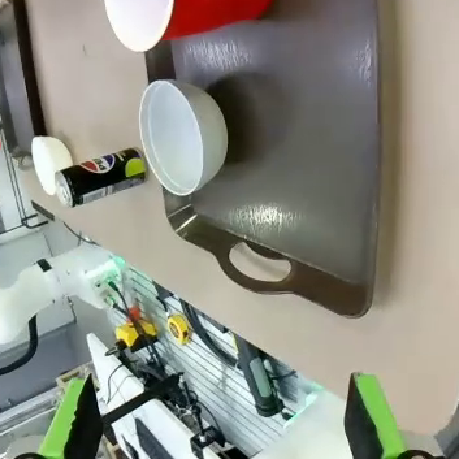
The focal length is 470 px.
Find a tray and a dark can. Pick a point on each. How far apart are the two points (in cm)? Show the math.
Tray: pixel (289, 76), depth ≈ 36.3 cm
Dark can: pixel (112, 173), depth ≈ 58.7 cm
Offset across the image ≈ 19.5 cm
Depth offset = 58.7 − 36.3 = 22.4 cm
Distance = √(offset across the image² + depth offset²) = √(19.5² + 22.4²) = 29.7 cm
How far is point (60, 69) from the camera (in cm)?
74.1
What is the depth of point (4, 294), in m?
1.03
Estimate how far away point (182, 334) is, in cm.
102.6
